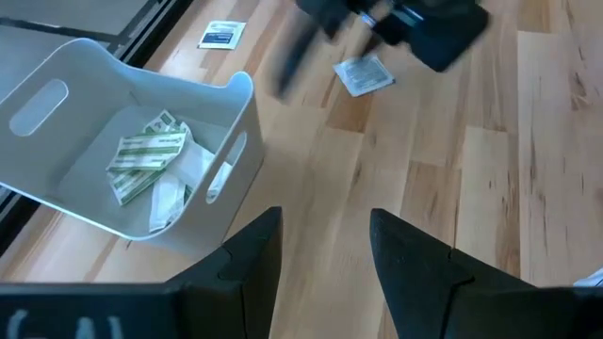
Prompt: Jaw opening for the small white square at <363, 73>?
Response: Around 48 mm, I'd say.

Prompt: How long would a straight line from the bin at <68, 117> to the small white square at <363, 73> be?
Response: About 292 mm, straight-line.

